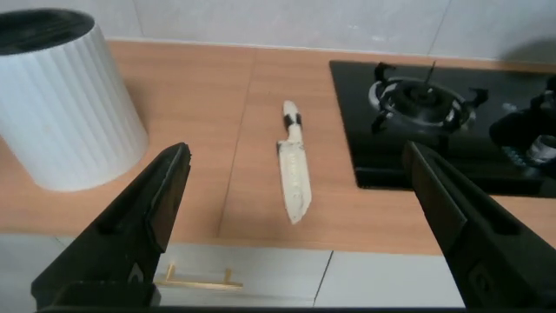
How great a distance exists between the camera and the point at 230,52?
75.1 cm

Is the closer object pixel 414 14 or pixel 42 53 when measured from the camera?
pixel 42 53

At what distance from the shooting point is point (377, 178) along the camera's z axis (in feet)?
1.48

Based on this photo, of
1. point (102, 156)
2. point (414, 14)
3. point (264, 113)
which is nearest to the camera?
point (102, 156)

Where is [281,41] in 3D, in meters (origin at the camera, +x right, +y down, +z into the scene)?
(0.012, -0.322, 0.810)

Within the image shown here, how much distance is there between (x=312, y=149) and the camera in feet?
1.63

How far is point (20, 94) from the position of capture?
300 mm

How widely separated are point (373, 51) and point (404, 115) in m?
0.34

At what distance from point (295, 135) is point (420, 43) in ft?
1.88

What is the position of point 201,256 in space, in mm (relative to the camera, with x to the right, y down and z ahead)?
(-106, 142, 397)

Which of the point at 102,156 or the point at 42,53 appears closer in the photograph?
the point at 42,53

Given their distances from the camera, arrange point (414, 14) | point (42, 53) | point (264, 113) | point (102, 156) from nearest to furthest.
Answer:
point (42, 53) → point (102, 156) → point (264, 113) → point (414, 14)

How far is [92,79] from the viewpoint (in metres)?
0.34

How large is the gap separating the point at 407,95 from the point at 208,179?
0.45m

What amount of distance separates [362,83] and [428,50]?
1.085 feet

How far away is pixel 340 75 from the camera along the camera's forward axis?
67.7 cm

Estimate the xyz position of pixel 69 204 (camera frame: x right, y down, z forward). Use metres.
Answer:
(-0.287, 0.070, 0.393)

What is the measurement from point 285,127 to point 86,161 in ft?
1.04

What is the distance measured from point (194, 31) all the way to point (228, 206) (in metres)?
0.59

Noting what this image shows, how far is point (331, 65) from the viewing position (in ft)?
2.33

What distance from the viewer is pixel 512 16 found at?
769 mm

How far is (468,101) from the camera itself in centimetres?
62.4

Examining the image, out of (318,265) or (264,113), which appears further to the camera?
(264,113)
